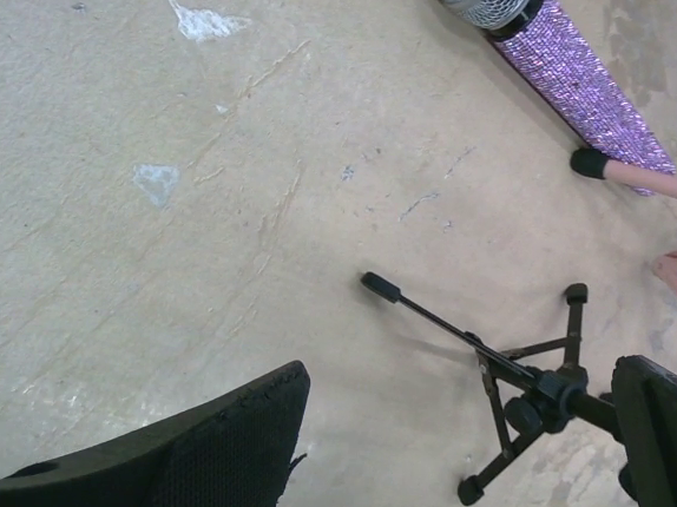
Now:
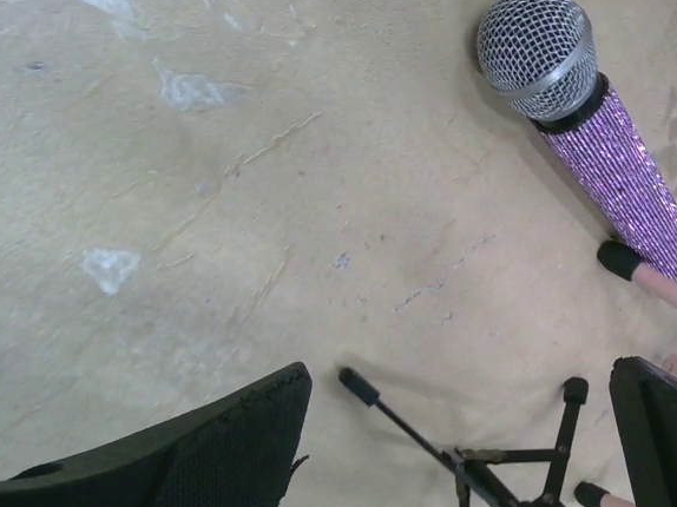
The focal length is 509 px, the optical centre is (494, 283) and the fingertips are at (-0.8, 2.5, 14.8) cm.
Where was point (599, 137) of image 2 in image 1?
[547, 35]
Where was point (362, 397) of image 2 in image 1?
[386, 295]
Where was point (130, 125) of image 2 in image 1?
[157, 55]
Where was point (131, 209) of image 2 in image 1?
[167, 128]
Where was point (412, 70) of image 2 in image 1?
out of view
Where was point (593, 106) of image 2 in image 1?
[536, 6]
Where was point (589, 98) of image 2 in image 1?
out of view
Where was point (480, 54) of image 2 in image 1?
out of view
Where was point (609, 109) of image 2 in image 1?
[549, 8]
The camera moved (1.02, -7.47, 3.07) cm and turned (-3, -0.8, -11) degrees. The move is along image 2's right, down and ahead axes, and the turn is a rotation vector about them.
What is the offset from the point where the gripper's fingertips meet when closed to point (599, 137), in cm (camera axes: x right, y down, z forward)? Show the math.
In image 1: (547, 35)
Lens distortion: small
Without the rotation = (547, 35) rotated by (3, 0.8, 11) degrees = (606, 17)
Parallax in y = 17 - 137 = -120 px
Pixels from centre = 17 - 283 = -266 px
Depth = (focal length × move down - pixels from centre × move ahead) / parallax = (509 × (-7.47) - (-266) × 3.07) / (-120) = (-3802.23 - (-816.62)) / (-120) = -2985.61 / (-120) = 24.9 cm
Right of the camera = (x - centre x) × depth / focal length = (599 - 494) × 24.9 / 509 = 5.1 cm
Down from the camera = (y - centre y) × depth / focal length = (137 - 283) × 24.9 / 509 = -7.1 cm
From the fingertips = (right, down, depth) - fingertips = (5.1, -7.1, 24.9) - (-0.8, 2.5, 14.8) = (5.9, -9.6, 10.1) cm
Is that point where the fingertips would close? no
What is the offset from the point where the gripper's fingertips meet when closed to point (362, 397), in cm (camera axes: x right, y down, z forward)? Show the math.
In image 1: (386, 295)
Lens distortion: small
Without the rotation = (386, 295) rotated by (3, 0.8, 11) degrees = (395, 248)
Parallax in y = 248 - 397 = -149 px
Pixels from centre = 248 - 283 = -35 px
Depth = (focal length × move down - pixels from centre × move ahead) / parallax = (509 × (-7.47) - (-35) × 3.07) / (-149) = (-3802.23 - (-107.45)) / (-149) = -3694.78 / (-149) = 24.8 cm
Right of the camera = (x - centre x) × depth / focal length = (362 - 494) × 24.8 / 509 = -6.4 cm
Down from the camera = (y - centre y) × depth / focal length = (397 - 283) × 24.8 / 509 = 5.6 cm
From the fingertips = (right, down, depth) - fingertips = (-6.4, 5.6, 24.8) - (-0.8, 2.5, 14.8) = (-5.6, 3.1, 10.0) cm
Is that point where the fingertips would close? no
